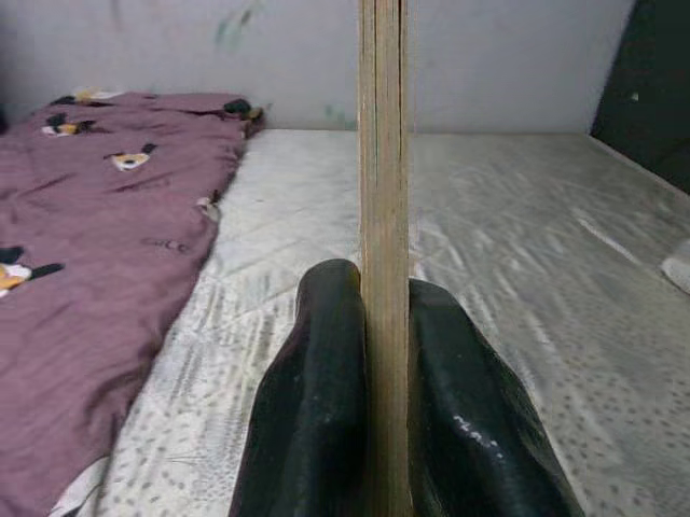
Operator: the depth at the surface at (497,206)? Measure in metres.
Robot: 0.944
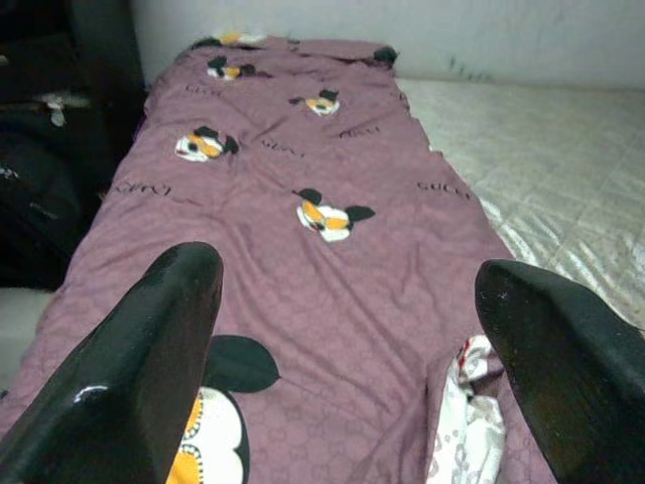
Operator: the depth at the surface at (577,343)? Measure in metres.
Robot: 0.065
